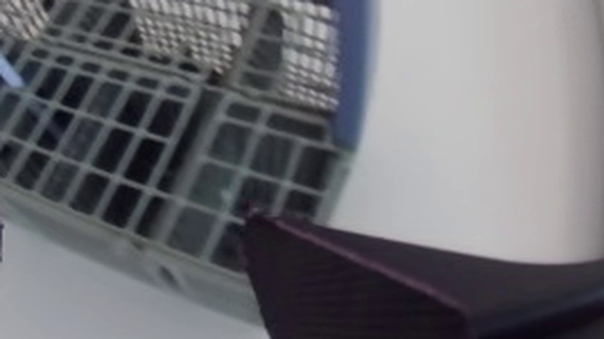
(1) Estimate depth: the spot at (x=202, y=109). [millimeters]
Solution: 205 millimeters
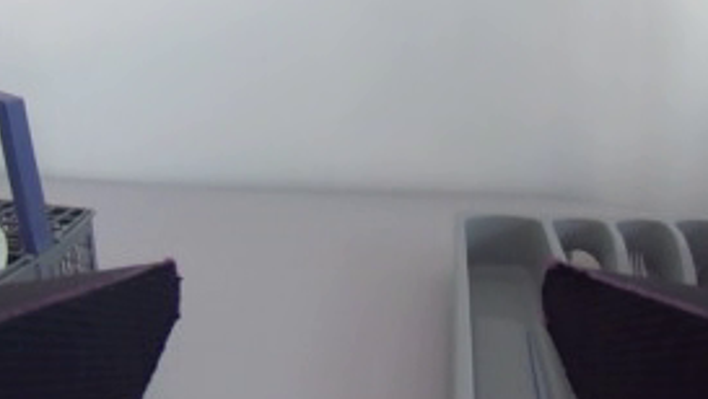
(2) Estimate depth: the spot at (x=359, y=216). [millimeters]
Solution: 722 millimeters
